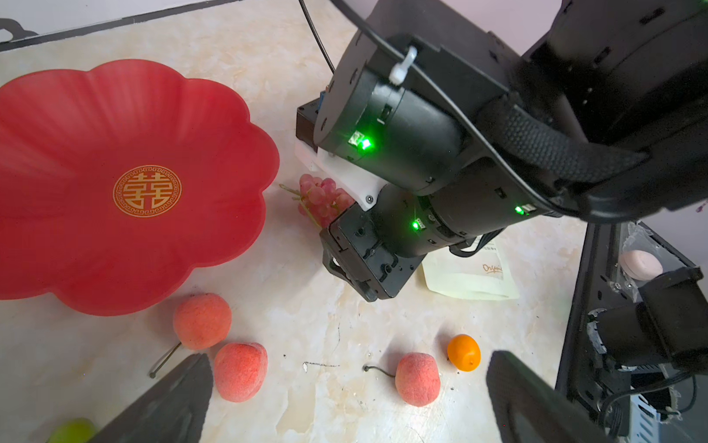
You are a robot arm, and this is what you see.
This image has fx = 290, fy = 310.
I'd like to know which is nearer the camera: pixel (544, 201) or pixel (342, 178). Pixel (544, 201)
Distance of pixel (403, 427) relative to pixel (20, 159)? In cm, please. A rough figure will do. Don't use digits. Forty-one centimetres
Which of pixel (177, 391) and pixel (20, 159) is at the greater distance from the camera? Pixel (20, 159)
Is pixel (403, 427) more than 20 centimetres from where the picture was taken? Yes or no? Yes
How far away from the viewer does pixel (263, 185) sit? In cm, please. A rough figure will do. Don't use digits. Twenty-nine centimetres
